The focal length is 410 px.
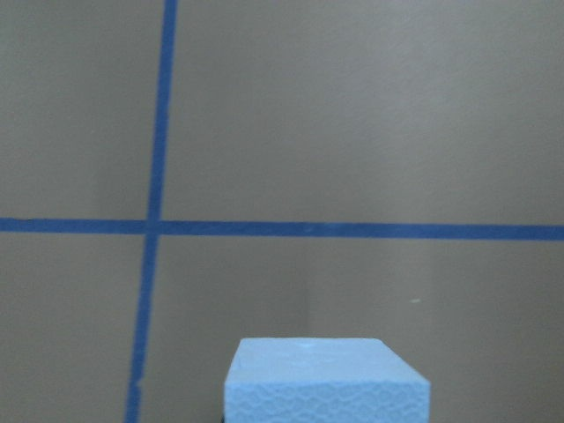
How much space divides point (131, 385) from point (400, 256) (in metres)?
0.193

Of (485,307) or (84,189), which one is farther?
(84,189)

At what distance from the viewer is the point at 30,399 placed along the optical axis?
26.7cm

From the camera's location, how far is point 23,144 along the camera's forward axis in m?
0.287

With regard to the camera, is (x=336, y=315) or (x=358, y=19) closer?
(x=336, y=315)

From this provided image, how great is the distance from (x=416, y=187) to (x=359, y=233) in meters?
0.048

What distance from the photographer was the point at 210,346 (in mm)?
264

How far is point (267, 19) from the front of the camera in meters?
0.285

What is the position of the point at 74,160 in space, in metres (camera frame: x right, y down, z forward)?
(-0.145, -0.034, 0.284)

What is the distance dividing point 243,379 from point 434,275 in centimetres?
17.2

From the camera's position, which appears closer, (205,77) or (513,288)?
(513,288)

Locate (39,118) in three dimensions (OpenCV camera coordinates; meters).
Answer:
(-0.173, -0.065, 0.289)

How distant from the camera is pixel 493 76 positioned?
27.3 cm

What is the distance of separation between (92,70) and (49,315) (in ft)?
0.565

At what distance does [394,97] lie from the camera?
275 mm

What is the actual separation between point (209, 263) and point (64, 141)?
13.5cm

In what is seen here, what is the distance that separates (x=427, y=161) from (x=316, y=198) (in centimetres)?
7.7

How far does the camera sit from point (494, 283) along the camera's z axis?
0.258 m

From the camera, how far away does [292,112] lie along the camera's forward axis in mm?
278

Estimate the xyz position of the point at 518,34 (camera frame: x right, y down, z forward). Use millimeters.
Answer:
(161, -119, 276)

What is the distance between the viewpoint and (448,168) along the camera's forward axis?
268 millimetres
